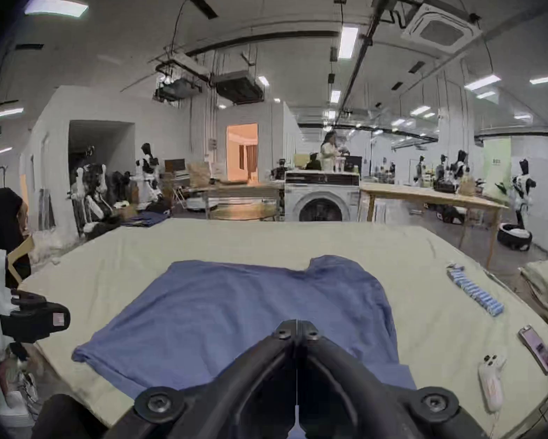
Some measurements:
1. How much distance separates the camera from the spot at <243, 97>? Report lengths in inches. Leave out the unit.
214.3
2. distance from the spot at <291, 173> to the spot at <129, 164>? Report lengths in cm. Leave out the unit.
485.6
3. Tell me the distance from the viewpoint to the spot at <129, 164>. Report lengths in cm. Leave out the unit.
420.4
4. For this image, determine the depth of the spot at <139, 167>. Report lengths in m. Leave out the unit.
3.250
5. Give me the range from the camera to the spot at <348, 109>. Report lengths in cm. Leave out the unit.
708.3
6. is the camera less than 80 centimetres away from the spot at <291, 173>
No.
